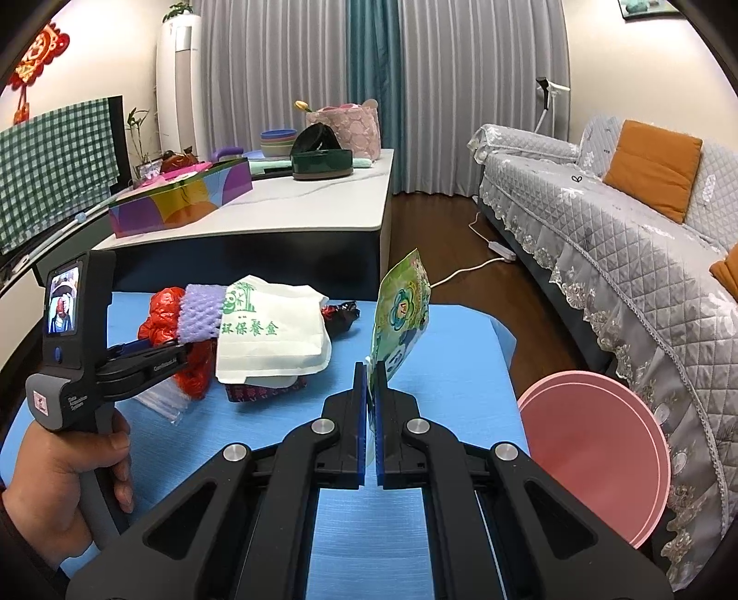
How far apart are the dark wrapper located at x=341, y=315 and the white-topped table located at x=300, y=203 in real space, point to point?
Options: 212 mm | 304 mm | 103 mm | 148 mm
212 mm
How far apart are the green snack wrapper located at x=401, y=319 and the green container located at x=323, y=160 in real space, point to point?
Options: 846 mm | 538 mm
538 mm
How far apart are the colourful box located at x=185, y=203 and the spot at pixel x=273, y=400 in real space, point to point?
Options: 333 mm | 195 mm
333 mm
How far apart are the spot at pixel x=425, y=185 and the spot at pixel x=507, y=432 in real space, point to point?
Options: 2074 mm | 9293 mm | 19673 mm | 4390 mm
2074 mm
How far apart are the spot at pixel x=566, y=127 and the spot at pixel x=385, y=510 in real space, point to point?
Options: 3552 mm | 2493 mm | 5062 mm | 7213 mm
2493 mm
